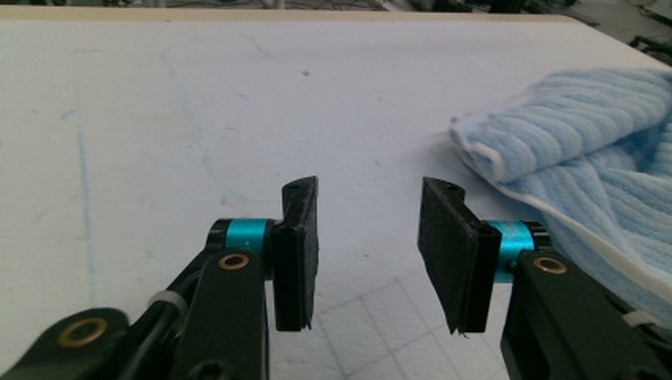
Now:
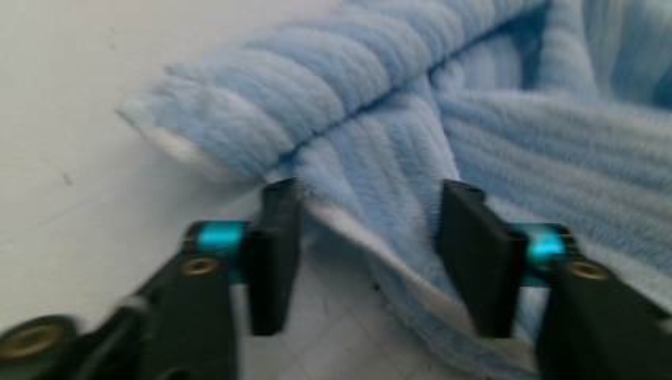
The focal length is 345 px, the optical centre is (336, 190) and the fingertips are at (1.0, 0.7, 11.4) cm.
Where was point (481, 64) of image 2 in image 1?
[612, 157]
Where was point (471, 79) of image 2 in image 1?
[609, 164]
